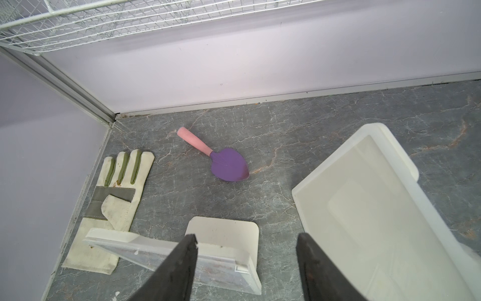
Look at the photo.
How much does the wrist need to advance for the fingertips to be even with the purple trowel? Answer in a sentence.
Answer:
For the fingertips to be even with the purple trowel, the arm must advance 26.6 cm.
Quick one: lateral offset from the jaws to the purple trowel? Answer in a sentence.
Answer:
The horizontal offset in the image from the tool tip to the purple trowel is 2.9 cm left.
